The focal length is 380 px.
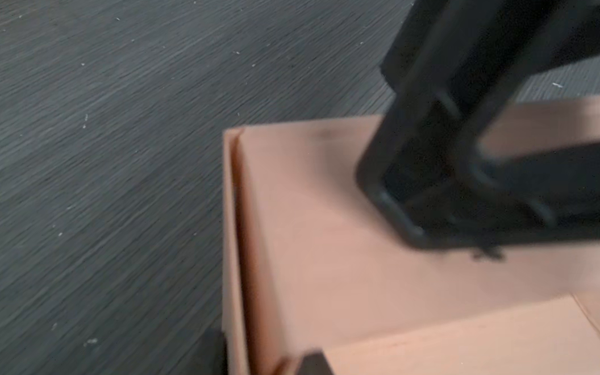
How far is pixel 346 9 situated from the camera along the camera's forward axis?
272mm

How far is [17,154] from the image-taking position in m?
0.167

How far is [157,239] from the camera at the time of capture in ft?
0.527

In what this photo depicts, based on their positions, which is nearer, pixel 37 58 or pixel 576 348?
pixel 576 348

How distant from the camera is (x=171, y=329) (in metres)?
0.145

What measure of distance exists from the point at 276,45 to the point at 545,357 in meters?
0.195

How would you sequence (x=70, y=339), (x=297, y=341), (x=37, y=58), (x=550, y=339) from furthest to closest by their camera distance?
(x=37, y=58) → (x=550, y=339) → (x=70, y=339) → (x=297, y=341)

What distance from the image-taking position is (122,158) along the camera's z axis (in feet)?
0.580

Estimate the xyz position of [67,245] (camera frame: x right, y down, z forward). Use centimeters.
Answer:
(-9.7, 2.2, 15.2)

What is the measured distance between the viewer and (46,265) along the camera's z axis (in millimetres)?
146

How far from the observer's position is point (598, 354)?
173mm

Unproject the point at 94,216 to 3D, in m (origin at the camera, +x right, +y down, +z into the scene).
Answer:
(-0.090, 0.011, 0.160)

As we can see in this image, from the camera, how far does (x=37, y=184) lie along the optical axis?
0.162 metres

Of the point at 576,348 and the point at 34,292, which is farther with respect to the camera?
the point at 576,348

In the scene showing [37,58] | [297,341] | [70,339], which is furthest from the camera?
[37,58]

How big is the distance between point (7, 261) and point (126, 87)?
0.326 ft

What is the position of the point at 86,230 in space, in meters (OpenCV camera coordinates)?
(-0.091, 0.017, 0.156)

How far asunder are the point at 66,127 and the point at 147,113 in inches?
1.59

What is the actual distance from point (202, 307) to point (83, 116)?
112 millimetres

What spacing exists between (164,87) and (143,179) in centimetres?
5.8

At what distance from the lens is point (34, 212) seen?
15.5cm

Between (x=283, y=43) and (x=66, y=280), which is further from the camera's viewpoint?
(x=283, y=43)

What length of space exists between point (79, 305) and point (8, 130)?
0.096 metres
